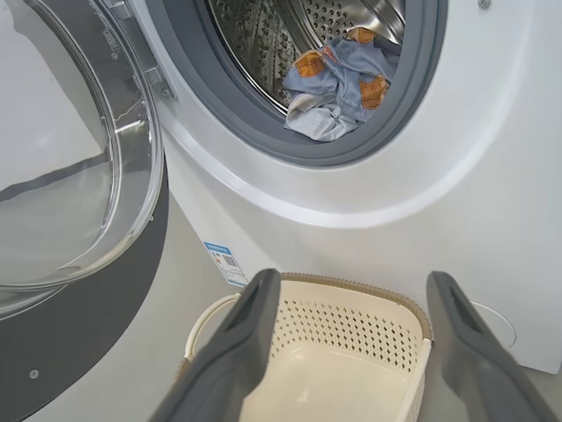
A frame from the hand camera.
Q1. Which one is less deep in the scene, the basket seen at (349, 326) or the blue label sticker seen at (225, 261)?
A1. basket

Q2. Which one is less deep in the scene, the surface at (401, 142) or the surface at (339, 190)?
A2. surface at (401, 142)

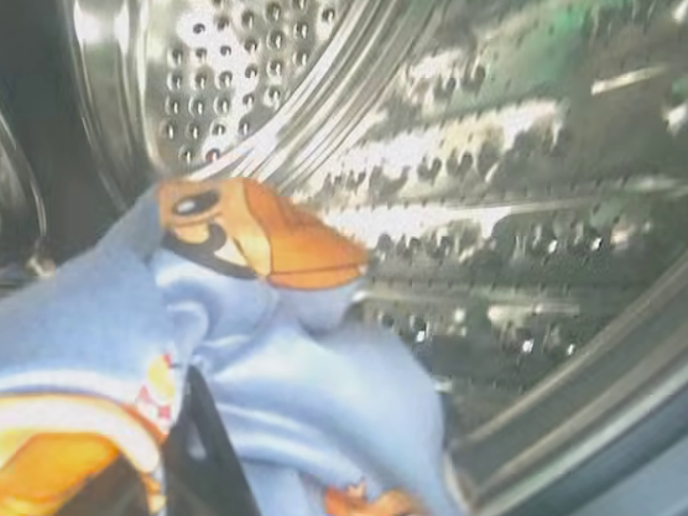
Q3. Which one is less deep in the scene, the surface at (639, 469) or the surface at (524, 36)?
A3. surface at (639, 469)

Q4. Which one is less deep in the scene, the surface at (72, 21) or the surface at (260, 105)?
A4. surface at (72, 21)

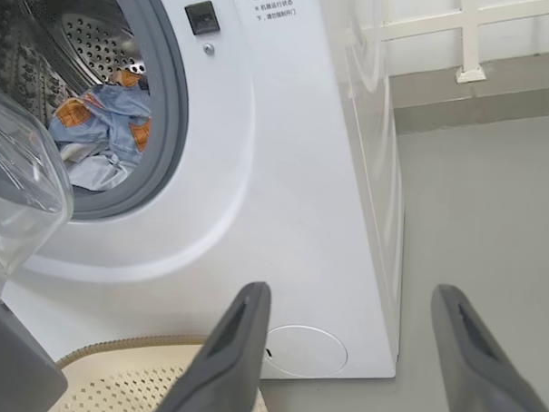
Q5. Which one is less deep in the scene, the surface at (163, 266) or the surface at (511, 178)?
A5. surface at (163, 266)

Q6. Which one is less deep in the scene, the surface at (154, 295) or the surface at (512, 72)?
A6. surface at (154, 295)

